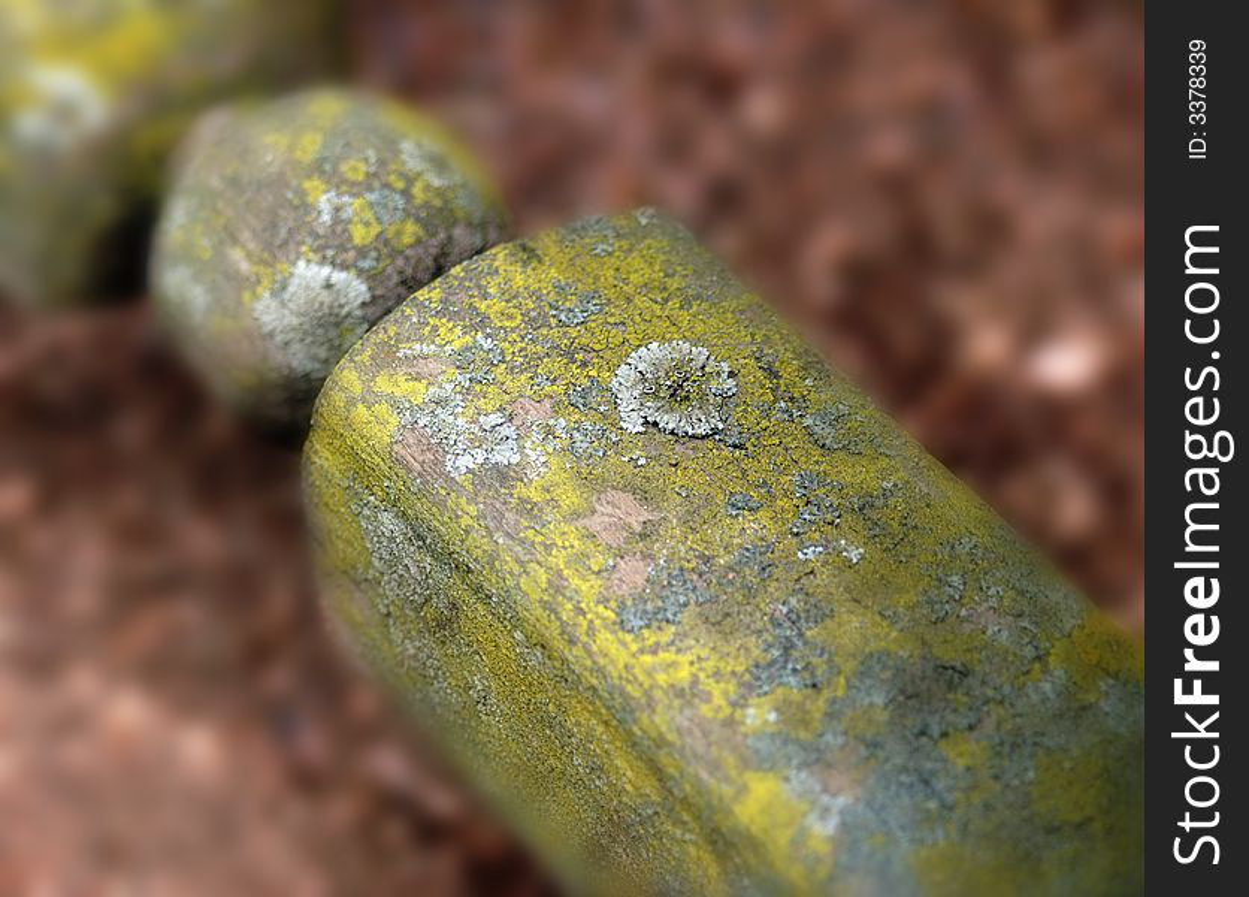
Find the distance between the white lichen rosette at 674,390 and the camera.
[a] 25 cm [b] 38 cm [c] 10 cm [d] 16 cm

[b]

Estimate the distance that separates the white lichen rosette at 674,390 and pixel 607,713.
[a] 15 cm [b] 7 cm

[b]

Given pixel 998,42 and pixel 607,713, return the one closer to the camera.
[a] pixel 607,713 [b] pixel 998,42

[a]

Depth-wise, which is further back, pixel 646,763 or pixel 387,198?
[a] pixel 646,763 [b] pixel 387,198

[b]

Tell me how far it is between pixel 387,198 and pixel 998,42.
[a] 43 cm [b] 82 cm [c] 23 cm

[c]

